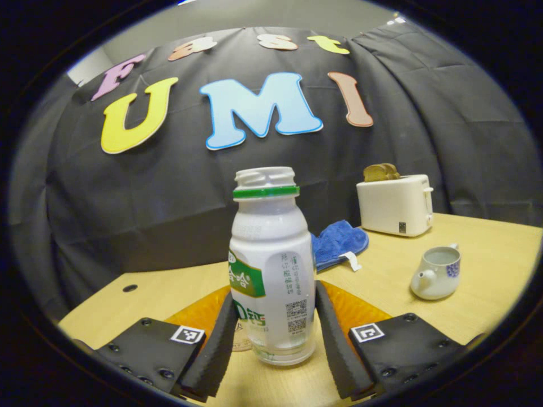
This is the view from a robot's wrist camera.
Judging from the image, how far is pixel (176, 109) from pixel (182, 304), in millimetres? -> 593 millimetres.
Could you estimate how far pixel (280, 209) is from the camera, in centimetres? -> 9.3 centimetres.
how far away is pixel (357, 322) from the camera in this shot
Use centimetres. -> 6.8 centimetres.
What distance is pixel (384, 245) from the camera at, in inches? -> 13.6 inches.
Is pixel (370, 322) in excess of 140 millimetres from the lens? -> Nope.
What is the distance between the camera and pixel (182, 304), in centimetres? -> 27.7 centimetres.
